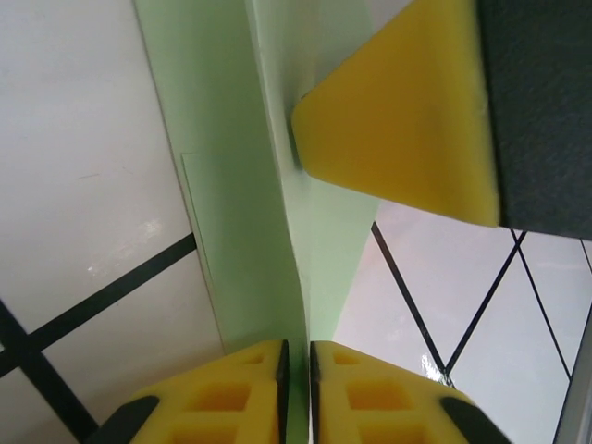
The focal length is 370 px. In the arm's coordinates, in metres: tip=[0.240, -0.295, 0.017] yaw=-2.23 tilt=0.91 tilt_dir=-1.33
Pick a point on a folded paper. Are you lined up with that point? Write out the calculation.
Folded paper: at (232, 185)
Going straight down, the gripper lands at: (292, 356)
Offset right in the picture ≈ -0.018 m
Offset up in the picture ≈ 0.043 m
Picture right, in the arm's axes = (cos(yaw), sin(yaw)) = (cos(-2.23), sin(-2.23)) = (-0.612, -0.790)
Picture up, in the arm's axes = (-sin(yaw), cos(yaw)) = (0.790, -0.612)
Move = offset right * picture right + offset up * picture up = -0.018 * (-0.612, -0.790) + 0.043 * (0.790, -0.612) = (0.045, -0.012) m
Target = tip + move = (0.240, -0.295) + (0.045, -0.012) = (0.285, -0.307) m
Length of the move = sqrt(0.045^2 + (-0.012)^2) = 0.047 m
Lined up (within 0.02 m)? 0.047 >= 0.02, so no
